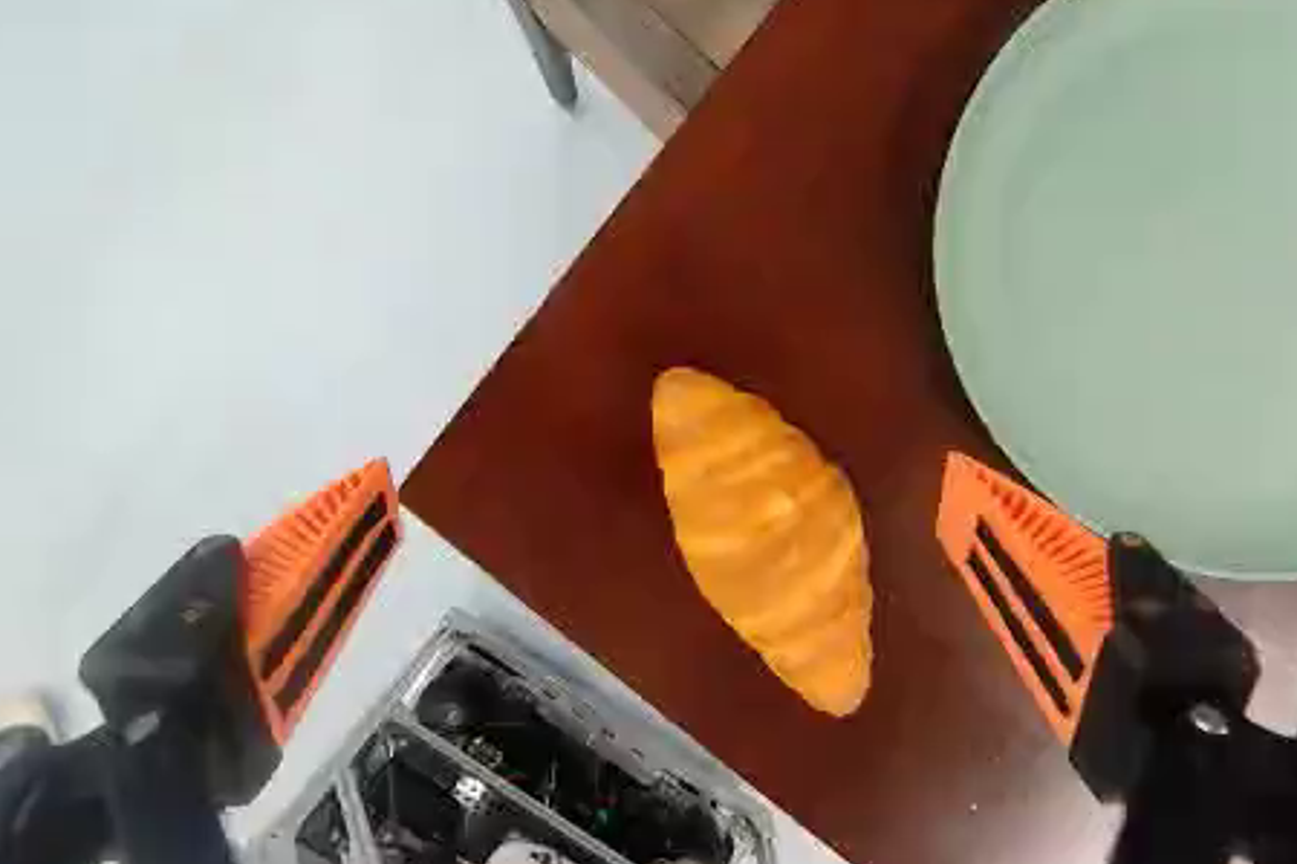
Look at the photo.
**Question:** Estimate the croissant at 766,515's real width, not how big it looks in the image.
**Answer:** 6.4 centimetres.

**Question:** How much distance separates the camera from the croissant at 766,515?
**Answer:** 24.5 centimetres.

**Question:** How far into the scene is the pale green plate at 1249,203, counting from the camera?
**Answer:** 27.7 centimetres.

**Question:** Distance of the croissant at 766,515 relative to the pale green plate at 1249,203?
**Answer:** 23.5 centimetres.

